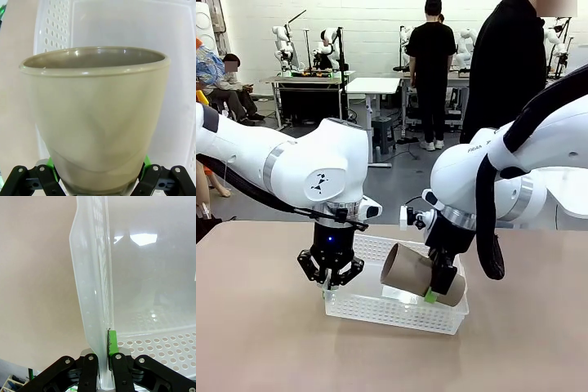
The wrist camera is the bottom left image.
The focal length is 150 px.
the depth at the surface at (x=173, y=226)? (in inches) 5.8 inches
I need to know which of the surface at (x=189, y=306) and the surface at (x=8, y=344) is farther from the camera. The surface at (x=8, y=344)
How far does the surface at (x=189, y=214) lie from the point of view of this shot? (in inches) 5.3 inches
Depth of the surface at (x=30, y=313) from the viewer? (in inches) 9.8 inches
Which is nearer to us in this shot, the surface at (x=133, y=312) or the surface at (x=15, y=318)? The surface at (x=133, y=312)
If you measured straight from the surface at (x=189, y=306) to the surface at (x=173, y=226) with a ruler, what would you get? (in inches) 4.7 inches
